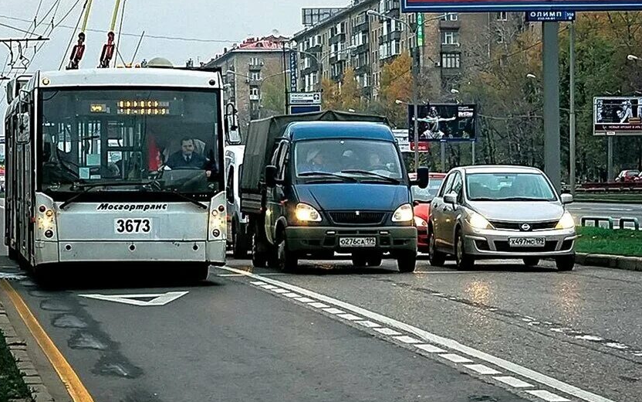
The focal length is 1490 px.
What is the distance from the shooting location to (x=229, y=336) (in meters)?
13.5

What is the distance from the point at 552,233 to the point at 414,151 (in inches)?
1508

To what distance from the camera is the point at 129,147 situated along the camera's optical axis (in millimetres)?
19421

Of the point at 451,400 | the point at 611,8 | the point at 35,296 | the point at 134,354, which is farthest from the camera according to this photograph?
the point at 611,8

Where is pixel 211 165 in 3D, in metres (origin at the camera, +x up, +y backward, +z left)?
(0.47, -19.57, 1.43)

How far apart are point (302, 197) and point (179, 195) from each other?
3.13 m

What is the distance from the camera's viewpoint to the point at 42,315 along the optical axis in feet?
52.2

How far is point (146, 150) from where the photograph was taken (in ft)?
63.8

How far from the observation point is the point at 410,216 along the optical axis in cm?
2218

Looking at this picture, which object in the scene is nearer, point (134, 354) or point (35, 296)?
point (134, 354)

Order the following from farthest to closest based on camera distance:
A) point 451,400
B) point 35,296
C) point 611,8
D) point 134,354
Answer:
point 611,8 > point 35,296 > point 134,354 > point 451,400

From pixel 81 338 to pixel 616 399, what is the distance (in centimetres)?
591

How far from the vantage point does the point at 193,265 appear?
20.2 meters

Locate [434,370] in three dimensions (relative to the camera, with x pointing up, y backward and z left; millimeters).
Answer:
(-1242, -10929, -829)

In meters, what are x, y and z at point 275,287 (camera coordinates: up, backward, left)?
(-1.13, -19.34, 0.60)

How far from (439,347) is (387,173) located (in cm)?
1048

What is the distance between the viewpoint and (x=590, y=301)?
16.7 metres

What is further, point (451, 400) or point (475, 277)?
point (475, 277)

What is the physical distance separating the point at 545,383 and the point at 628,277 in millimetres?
11308

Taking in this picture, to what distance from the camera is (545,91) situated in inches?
1176

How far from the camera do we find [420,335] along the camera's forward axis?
13.2m

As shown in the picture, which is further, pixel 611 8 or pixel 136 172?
pixel 611 8

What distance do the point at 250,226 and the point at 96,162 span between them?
7170 mm
